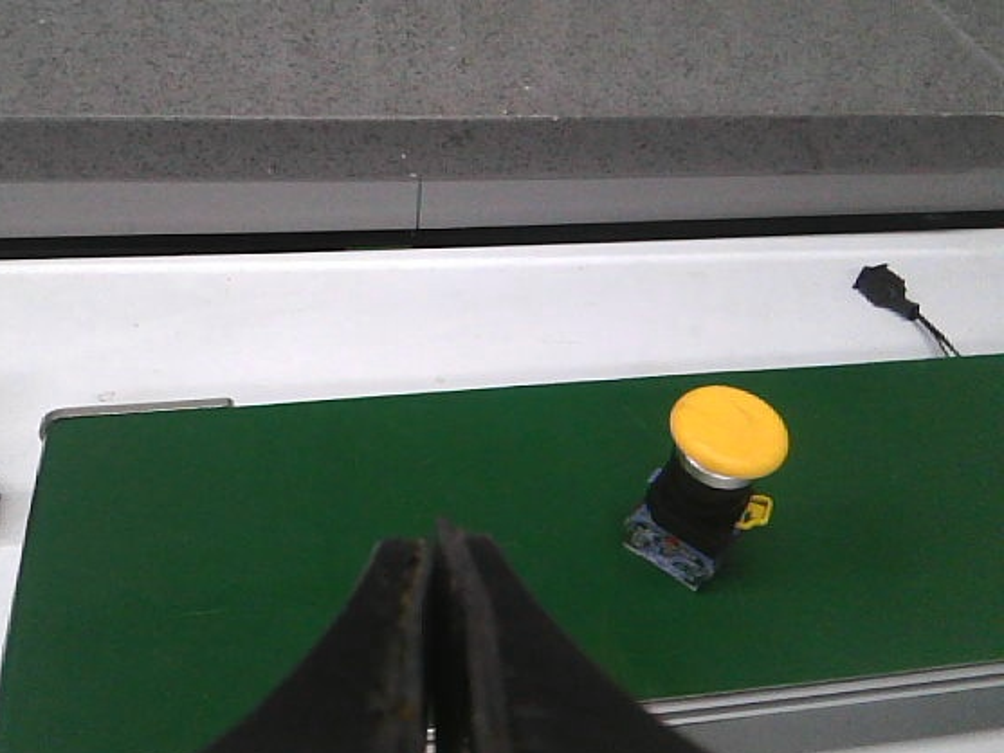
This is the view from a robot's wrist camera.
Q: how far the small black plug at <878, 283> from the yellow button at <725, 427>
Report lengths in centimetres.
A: ~32.9 centimetres
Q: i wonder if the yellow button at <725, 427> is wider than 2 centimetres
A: Yes
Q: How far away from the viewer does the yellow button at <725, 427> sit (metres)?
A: ~0.293 metres
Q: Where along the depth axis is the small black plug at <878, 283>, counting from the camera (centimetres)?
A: ~55.5 centimetres
